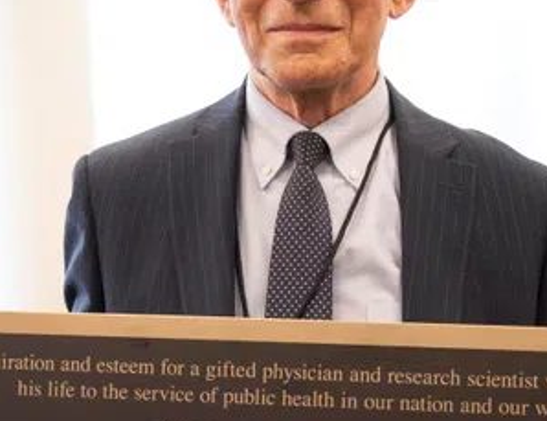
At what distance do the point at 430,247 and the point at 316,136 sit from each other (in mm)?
204

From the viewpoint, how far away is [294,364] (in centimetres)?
112

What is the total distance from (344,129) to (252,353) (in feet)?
1.30

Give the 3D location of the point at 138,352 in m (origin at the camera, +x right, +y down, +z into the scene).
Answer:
(-0.14, 0.15, 1.15)

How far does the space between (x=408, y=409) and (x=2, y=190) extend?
16.3ft

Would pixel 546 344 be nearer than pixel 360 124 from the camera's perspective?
Yes

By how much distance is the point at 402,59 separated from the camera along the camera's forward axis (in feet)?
27.8

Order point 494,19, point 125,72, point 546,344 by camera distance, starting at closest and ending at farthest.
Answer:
point 546,344
point 125,72
point 494,19

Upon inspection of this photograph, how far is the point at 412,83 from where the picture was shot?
859 cm

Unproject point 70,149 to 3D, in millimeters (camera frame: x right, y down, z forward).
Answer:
(-1061, -314, 5881)

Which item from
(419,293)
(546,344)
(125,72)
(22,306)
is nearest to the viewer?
(546,344)

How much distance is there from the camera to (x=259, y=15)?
135 centimetres

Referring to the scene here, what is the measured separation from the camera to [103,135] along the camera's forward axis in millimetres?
6972

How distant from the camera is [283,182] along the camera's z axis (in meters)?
1.40

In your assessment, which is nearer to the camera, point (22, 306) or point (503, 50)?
point (22, 306)

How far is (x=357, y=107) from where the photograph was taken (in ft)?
4.65

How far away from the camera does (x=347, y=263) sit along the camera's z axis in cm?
135

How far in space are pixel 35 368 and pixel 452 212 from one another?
0.53m

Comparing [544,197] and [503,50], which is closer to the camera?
[544,197]

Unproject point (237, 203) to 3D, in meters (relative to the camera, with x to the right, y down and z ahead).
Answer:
(-0.04, -0.01, 1.39)

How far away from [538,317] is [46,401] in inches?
24.7

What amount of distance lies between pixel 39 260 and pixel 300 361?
16.2 feet

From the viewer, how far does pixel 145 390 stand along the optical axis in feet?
3.77
